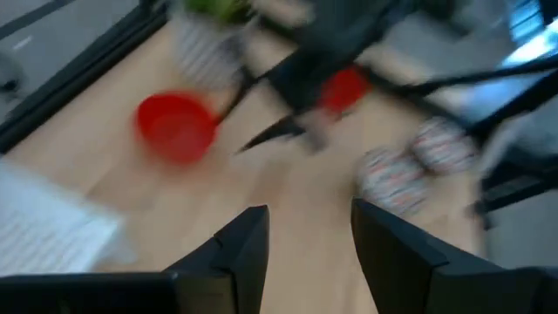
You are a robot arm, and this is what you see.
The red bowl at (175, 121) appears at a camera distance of 456 mm.
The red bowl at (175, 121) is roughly 105 mm across.
